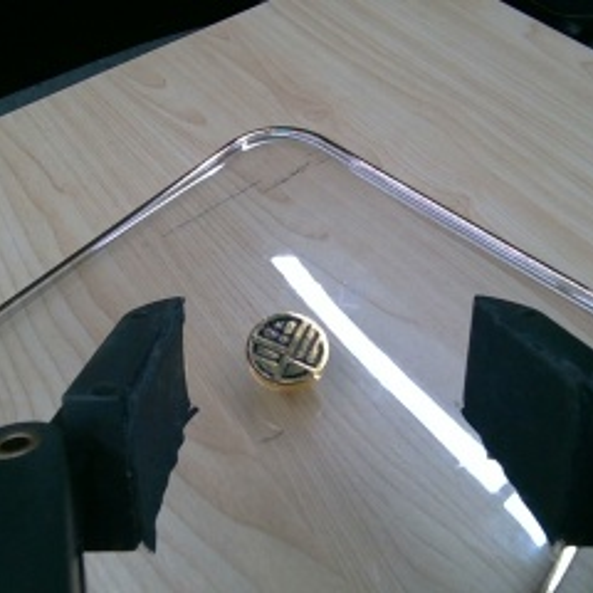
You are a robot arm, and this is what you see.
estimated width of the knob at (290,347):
32 mm
